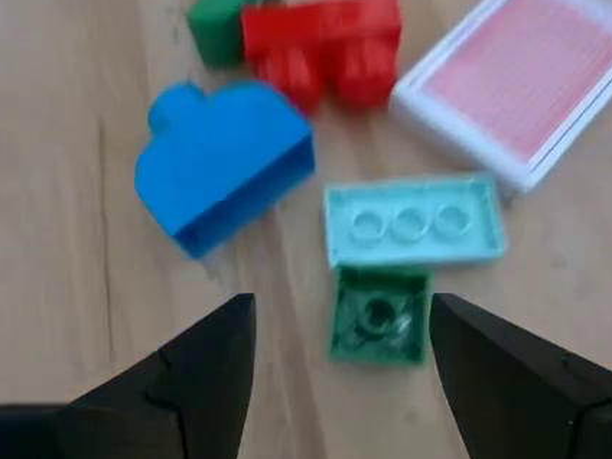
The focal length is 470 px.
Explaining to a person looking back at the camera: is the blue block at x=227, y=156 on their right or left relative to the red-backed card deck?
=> Right
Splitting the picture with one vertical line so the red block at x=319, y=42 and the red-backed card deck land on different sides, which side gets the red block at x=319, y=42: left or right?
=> Left
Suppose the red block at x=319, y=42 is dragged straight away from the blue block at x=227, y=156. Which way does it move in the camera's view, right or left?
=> Right
